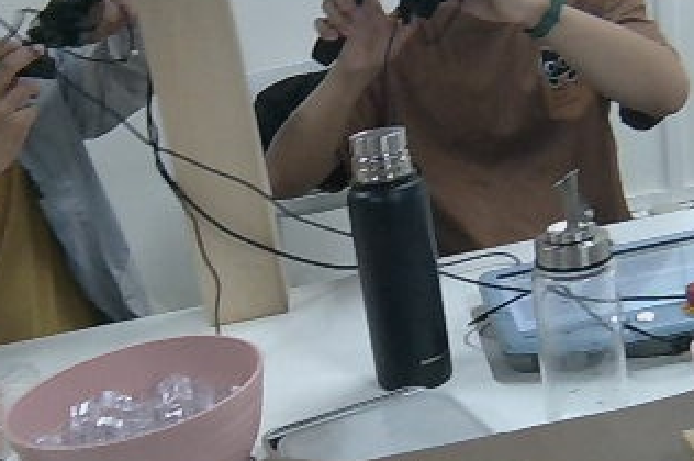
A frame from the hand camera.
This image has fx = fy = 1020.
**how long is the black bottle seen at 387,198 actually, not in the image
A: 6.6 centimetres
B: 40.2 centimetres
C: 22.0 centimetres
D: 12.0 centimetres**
C

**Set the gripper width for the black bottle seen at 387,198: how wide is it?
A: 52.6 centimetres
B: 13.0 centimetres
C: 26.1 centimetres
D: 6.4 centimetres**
D

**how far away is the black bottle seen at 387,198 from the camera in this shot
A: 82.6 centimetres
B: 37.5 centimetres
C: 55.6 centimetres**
A

